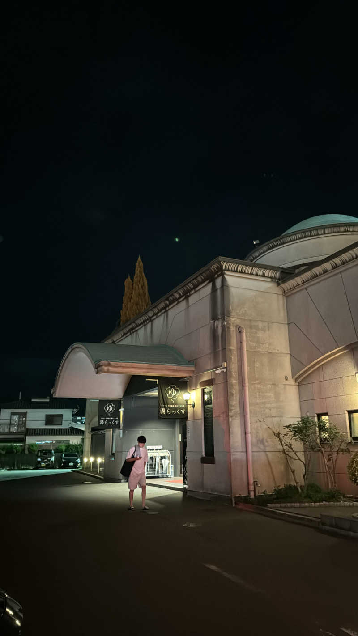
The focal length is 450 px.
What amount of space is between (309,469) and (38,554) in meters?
8.74

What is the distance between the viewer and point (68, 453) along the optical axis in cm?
3609

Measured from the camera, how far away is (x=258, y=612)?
458 cm

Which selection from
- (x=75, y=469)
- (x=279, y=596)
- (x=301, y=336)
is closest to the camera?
(x=279, y=596)

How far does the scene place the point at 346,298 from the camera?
41.1 ft

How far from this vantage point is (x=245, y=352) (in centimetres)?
1337

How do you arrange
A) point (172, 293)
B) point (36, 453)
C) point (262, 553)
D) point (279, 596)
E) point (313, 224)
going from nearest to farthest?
1. point (279, 596)
2. point (262, 553)
3. point (172, 293)
4. point (313, 224)
5. point (36, 453)

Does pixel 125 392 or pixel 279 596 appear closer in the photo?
pixel 279 596

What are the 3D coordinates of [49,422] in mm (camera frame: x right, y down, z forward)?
(-15135, 12259, 52719)

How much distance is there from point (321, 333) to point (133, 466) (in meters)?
6.56

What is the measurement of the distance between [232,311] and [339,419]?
14.1ft

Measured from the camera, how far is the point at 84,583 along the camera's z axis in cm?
560

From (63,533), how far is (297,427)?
6.54 meters

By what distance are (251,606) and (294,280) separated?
10.9 metres

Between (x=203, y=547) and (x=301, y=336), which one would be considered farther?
(x=301, y=336)

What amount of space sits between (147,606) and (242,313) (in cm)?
997

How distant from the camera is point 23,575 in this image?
5902mm

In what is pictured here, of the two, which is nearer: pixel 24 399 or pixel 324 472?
pixel 324 472

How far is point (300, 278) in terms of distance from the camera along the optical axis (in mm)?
14195

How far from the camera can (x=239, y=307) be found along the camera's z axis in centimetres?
1395

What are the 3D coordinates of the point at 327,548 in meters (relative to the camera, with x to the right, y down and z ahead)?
(2.40, 3.72, 7.28)

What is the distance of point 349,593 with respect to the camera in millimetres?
5121

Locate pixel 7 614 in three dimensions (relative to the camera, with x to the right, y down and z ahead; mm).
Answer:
(-1103, 1911, 2908)
